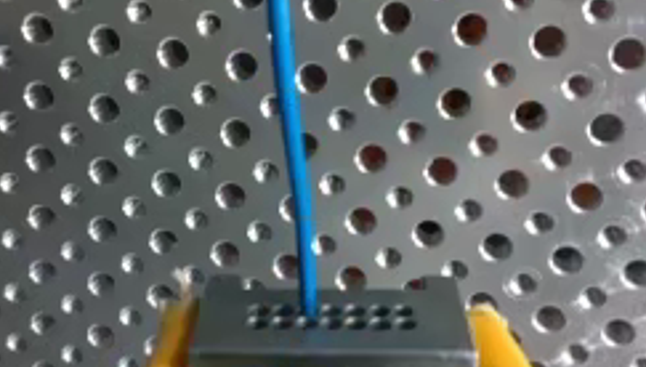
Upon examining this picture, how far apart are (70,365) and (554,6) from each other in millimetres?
194

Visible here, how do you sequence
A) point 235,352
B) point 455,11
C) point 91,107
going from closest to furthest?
1. point 235,352
2. point 455,11
3. point 91,107

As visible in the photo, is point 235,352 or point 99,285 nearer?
point 235,352

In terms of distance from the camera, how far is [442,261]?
9.34 inches

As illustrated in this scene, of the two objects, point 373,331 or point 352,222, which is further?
point 352,222

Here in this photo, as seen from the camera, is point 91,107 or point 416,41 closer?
point 416,41

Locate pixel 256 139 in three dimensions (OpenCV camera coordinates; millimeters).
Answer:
(-19, -13, 232)

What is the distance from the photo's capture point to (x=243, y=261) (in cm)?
24.8

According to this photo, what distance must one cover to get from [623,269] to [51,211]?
0.17 meters

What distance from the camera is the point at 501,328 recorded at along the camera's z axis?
12.9cm

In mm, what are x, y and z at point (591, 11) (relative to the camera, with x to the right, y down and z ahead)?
(69, -44, 208)

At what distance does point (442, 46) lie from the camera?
0.21 m

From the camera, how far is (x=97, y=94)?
235mm

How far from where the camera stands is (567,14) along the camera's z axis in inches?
8.12

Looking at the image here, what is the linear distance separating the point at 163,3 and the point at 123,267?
8.6cm

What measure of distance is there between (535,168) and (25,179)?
15.4 cm

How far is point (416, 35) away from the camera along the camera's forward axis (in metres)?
0.21

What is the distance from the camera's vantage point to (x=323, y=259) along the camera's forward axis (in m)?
0.24

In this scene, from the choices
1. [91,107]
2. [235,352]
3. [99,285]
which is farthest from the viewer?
[99,285]

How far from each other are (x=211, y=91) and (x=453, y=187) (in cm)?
7.5

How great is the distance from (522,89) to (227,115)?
0.08 m

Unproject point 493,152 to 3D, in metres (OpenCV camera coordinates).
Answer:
(0.047, -0.008, 0.223)

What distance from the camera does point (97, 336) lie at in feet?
0.89
